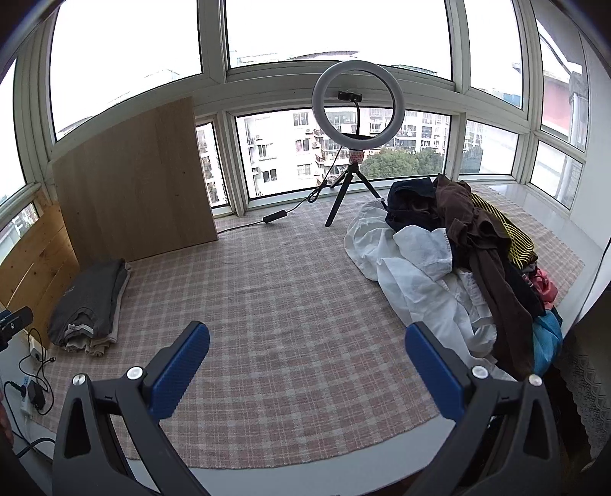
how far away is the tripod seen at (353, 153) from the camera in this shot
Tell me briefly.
572 millimetres from the camera.
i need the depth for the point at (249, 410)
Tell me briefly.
Roughly 278 millimetres.
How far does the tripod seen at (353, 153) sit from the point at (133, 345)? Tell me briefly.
Roughly 695 millimetres in a straight line.
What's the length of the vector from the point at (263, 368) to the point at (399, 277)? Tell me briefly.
Close to 266 millimetres.
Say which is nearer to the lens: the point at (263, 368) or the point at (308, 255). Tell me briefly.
The point at (263, 368) is nearer.
